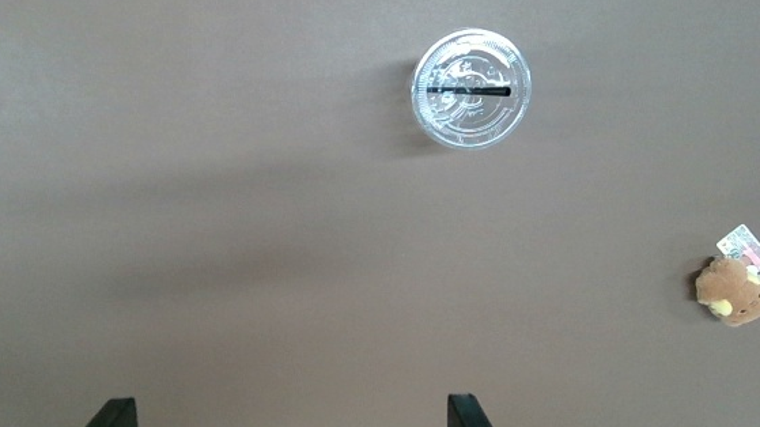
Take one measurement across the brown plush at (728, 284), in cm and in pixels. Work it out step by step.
Real size ≈ 7.6 cm
Edges: (728, 259), (728, 324)
Apparent size = 324 − 259 = 65 px
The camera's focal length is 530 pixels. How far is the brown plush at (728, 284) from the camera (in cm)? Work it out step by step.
Distance = focal length × real size / apparent size = 530 × 7.6 / 65 = 62.0 cm
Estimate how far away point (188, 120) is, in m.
0.58
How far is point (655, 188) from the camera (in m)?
0.58
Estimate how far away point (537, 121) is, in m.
0.57
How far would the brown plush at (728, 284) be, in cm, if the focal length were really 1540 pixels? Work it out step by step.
Distance = focal length × real size / apparent size = 1540 × 7.6 / 65 = 180.1 cm
